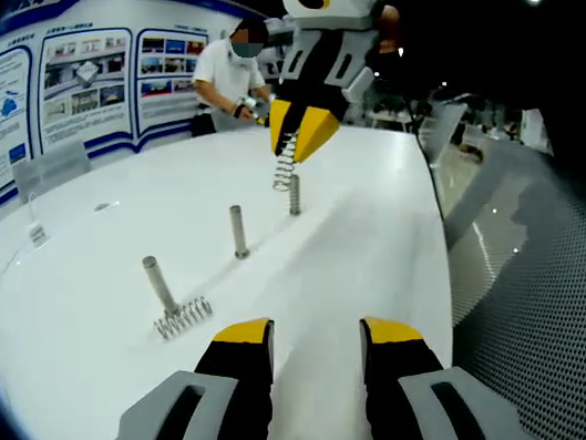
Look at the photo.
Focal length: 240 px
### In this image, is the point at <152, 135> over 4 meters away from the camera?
No.

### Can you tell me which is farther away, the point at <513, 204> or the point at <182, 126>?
The point at <182, 126>.

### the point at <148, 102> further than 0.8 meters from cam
Yes.

